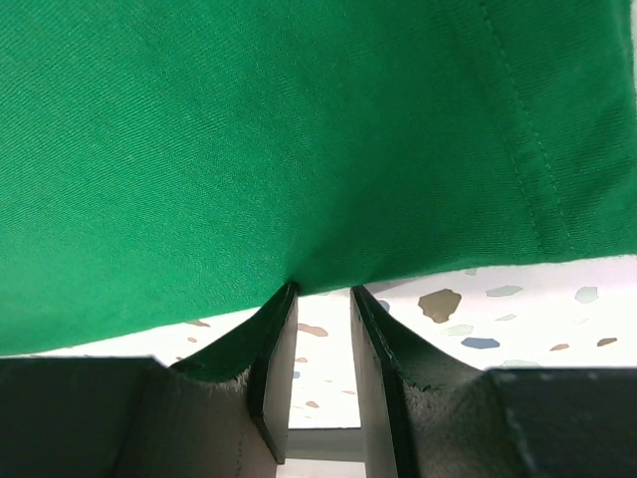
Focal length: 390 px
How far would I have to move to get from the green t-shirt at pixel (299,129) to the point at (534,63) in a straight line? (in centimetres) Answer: The distance is about 4.7 centimetres.
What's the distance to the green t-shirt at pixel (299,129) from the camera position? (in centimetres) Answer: Approximately 8.7 centimetres.
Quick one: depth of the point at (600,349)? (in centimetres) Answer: About 15.7 centimetres.
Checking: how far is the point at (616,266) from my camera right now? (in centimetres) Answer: 11.5 centimetres, roughly.
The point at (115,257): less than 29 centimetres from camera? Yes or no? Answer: Yes
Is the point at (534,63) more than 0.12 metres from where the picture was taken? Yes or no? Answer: No
